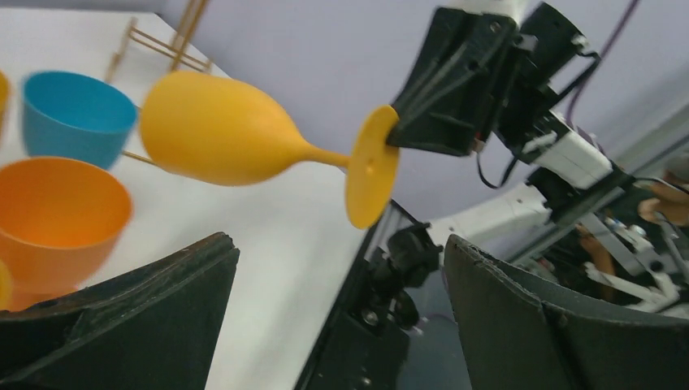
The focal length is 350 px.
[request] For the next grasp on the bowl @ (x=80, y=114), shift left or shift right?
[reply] left
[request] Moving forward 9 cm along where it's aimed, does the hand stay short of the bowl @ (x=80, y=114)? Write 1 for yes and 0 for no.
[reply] 1
